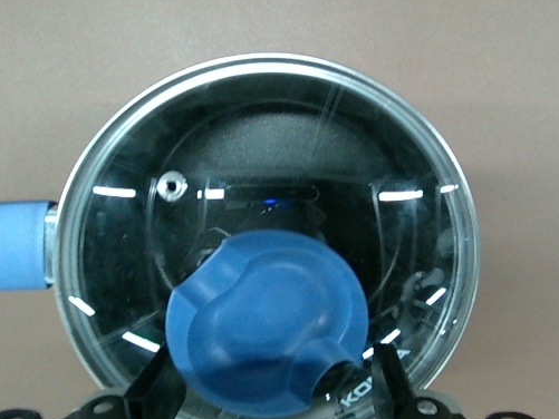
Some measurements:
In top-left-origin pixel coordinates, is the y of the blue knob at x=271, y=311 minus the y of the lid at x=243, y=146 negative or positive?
positive

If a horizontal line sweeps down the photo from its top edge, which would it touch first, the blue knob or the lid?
the lid

